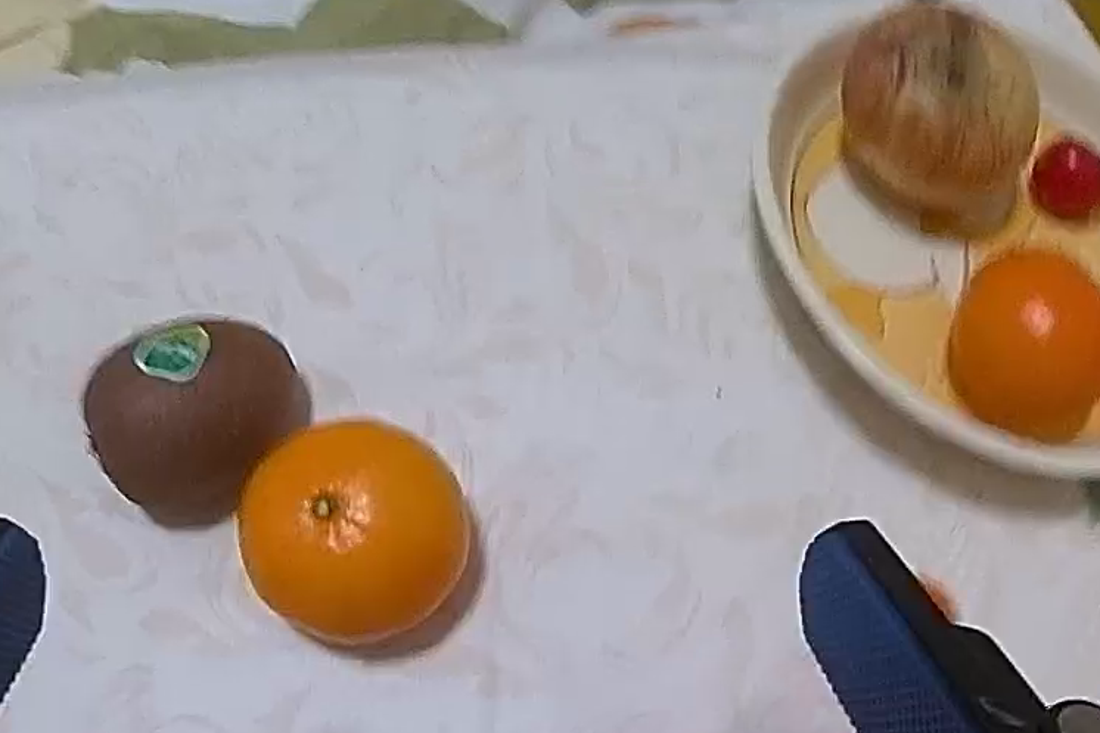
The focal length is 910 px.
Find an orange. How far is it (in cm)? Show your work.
Pixel: (351, 522)
Opposite edges: (240, 554), (466, 508)
Size in the image = √((466 − 240)² + (554 − 508)²) = 231 px
Physical size ≈ 5.7 cm
Depth = focal length × physical size ÷ size in the image = 910 × 5.7 ÷ 231 = 22.5 cm
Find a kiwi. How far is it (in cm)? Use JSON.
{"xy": [188, 403], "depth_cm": 23.8}
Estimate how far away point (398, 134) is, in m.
0.34
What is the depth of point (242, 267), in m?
0.31
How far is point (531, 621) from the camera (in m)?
0.23
